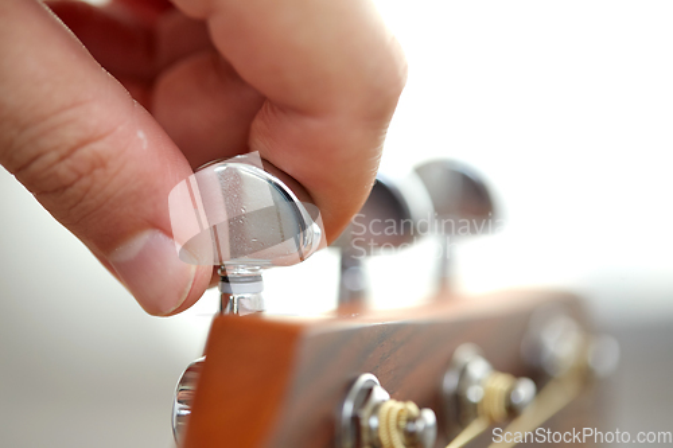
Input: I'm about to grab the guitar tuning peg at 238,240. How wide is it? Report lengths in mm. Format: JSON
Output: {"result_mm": 22}
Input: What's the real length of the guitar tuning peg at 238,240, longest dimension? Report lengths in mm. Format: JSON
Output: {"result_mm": 44}
